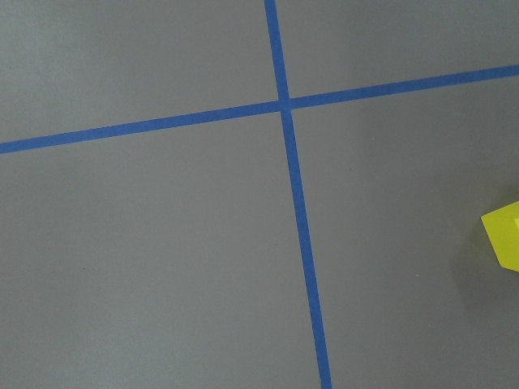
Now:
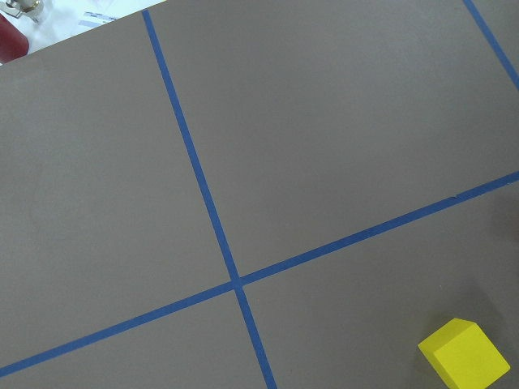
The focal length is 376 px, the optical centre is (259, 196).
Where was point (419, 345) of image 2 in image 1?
[483, 217]
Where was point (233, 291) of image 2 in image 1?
[278, 113]
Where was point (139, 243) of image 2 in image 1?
[170, 30]
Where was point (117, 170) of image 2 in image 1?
out of view
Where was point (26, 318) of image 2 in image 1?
[15, 95]
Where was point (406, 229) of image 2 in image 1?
[507, 83]
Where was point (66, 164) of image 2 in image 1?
out of view
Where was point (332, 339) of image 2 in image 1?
[385, 190]
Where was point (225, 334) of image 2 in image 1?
[259, 160]
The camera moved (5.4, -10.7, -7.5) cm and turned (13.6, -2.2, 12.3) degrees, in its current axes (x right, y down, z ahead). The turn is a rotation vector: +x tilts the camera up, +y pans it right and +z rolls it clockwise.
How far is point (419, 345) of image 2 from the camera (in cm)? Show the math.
Match in image 1: (483, 217)
Lens distortion: small
Without the rotation = (483, 217) rotated by (-13.6, 2.2, -12.3) degrees = (519, 257)
Parallax in x = 519 − 419 = 100 px
Pixels from centre = 519 − 259 = 260 px
Depth = (focal length × move right − pixels from centre × move ahead) / parallax = (376 × 5.4 − 260 × (-7.5)) / 100 = (2030.4 − (-1950)) / 100 = 3980.4 / 100 = 39.8 cm
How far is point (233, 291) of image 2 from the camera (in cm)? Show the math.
Match in image 1: (278, 113)
Lens distortion: small
Without the rotation = (278, 113) rotated by (-13.6, 2.2, -12.3) degrees = (284, 199)
Parallax in y = 199 − 291 = -92 px
Pixels from centre = 199 − 196 = 3 px
Depth = (focal length × move down − pixels from centre × move ahead) / parallax = (376 × (-10.7) − 3 × (-7.5)) / (-92) = (-4023.2 − (-22.5)) / (-92) = -4000.7 / (-92) = 43.5 cm
